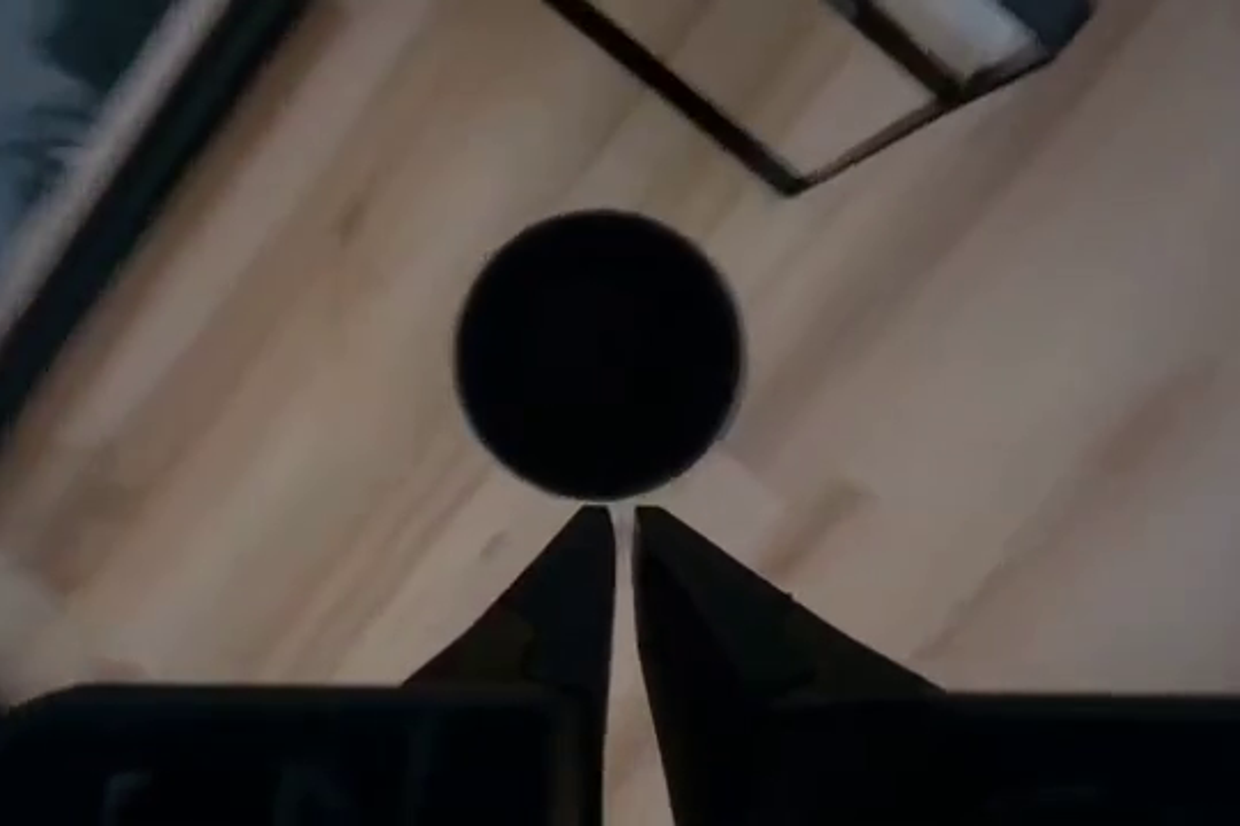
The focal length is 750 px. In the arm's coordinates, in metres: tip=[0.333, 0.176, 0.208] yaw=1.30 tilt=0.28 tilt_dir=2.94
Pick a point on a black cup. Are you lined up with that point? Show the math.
Black cup: at (639, 423)
Spot straight below the gripper: (615, 481)
Gap right in the image ≈ 0.005 m
Gap up in the image ≈ 0.014 m
Image right, in the arm's axes = (cos(yaw), sin(yaw)) = (cos(1.30), sin(1.30)) = (0.267, 0.964)
Image up, in the arm's axes = (-sin(yaw), cos(yaw)) = (-0.964, 0.267)
Move = gap right × image right + gap up × image up = 0.005 × (0.267, 0.964) + 0.014 × (-0.964, 0.267) = (-0.012, 0.009) m
Target = tip + move = (0.333, 0.176) + (-0.012, 0.009) = (0.321, 0.185) m
Distance to move = √((-0.012)² + 0.009²) = 0.015 m
Lined up (within 0.02 m)? 0.015 < 0.02, so yes
